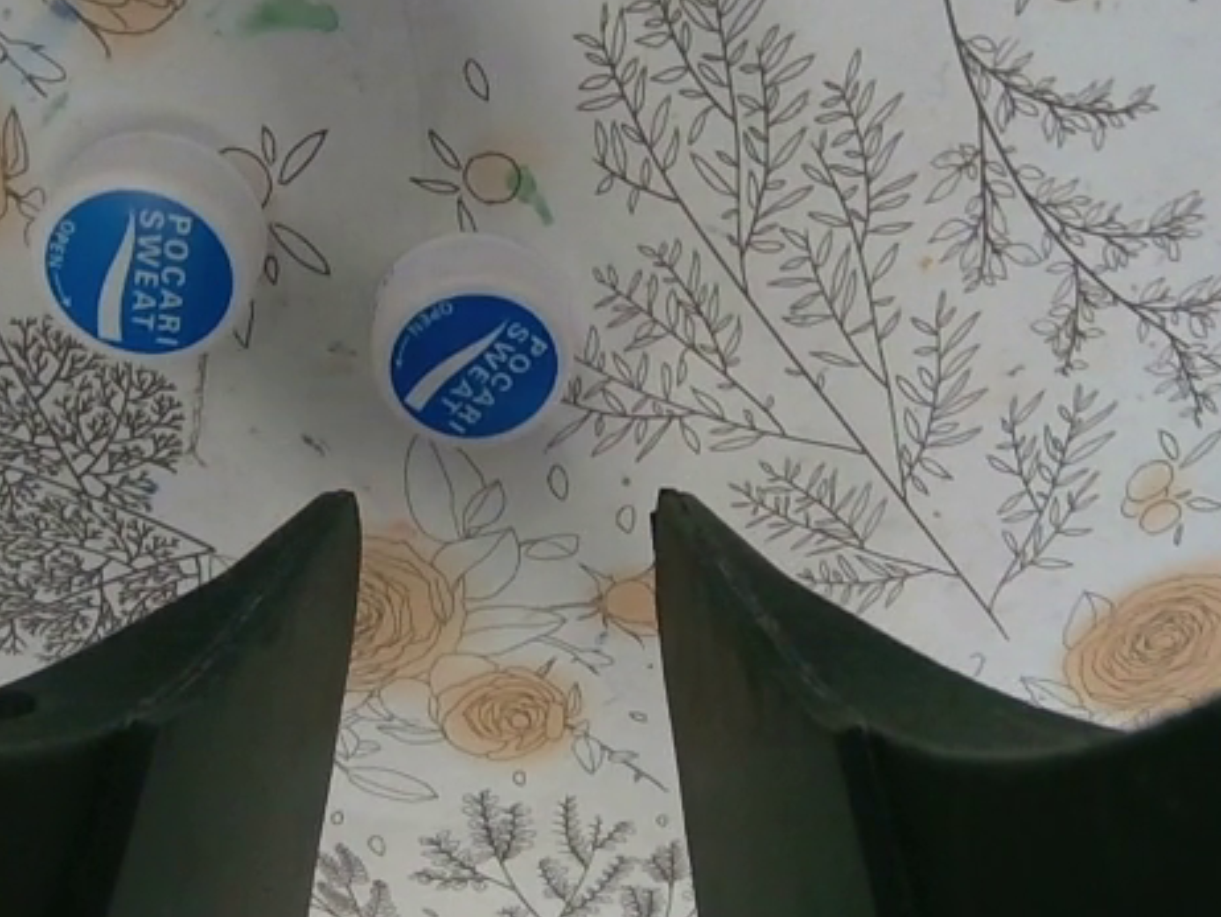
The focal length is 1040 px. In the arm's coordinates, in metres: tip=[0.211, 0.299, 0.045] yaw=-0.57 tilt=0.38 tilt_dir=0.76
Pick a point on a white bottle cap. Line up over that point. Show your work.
White bottle cap: pixel (477, 318)
Spot straight below the gripper: (499, 465)
Offset right in the image ≈ -0.003 m
Offset up in the image ≈ 0.025 m
Image right, in the arm's axes = (cos(yaw), sin(yaw)) = (cos(-0.57), sin(-0.57)) = (0.842, -0.540)
Image up, in the arm's axes = (-sin(yaw), cos(yaw)) = (0.540, 0.842)
Move = offset right × image right + offset up × image up = -0.003 × (0.842, -0.540) + 0.025 × (0.540, 0.842) = (0.011, 0.023) m
Goal = tip + move = (0.211, 0.299) + (0.011, 0.023) = (0.222, 0.322) m
Length of the move = √(0.011² + 0.023²) = 0.025 m
Already lined up (within 0.02 m)? 0.025 ≥ 0.02, so no
